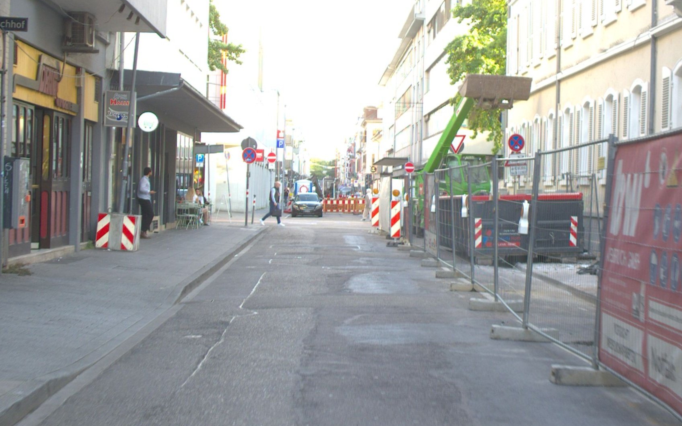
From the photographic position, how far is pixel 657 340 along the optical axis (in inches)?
368

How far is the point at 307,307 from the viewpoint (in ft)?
58.8

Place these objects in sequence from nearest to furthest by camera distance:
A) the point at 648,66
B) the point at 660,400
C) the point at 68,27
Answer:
the point at 660,400 → the point at 68,27 → the point at 648,66

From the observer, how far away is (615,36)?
3426 cm

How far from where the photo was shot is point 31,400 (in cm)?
933

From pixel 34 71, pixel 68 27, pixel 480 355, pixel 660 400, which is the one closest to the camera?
pixel 660 400

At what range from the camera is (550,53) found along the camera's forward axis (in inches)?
1780

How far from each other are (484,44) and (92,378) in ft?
193

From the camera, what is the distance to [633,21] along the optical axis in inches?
1269

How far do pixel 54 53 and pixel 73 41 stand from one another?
1.46 meters

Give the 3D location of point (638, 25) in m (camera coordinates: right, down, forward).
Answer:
(6.87, -4.30, 31.78)

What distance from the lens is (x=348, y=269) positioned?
25.4 metres

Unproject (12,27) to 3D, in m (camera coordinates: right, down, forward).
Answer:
(-4.75, -2.67, 19.87)

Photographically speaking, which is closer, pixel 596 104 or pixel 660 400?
pixel 660 400

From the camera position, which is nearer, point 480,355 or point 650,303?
point 650,303

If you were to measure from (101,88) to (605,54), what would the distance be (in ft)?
44.6

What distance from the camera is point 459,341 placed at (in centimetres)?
1387

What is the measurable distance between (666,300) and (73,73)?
17.3m

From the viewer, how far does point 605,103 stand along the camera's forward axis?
3502cm

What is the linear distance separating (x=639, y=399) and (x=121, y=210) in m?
19.6

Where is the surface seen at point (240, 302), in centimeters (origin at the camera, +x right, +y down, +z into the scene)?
(-136, 121, 1875)

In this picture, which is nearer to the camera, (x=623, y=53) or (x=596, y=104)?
(x=623, y=53)

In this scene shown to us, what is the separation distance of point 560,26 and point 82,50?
68.8 feet
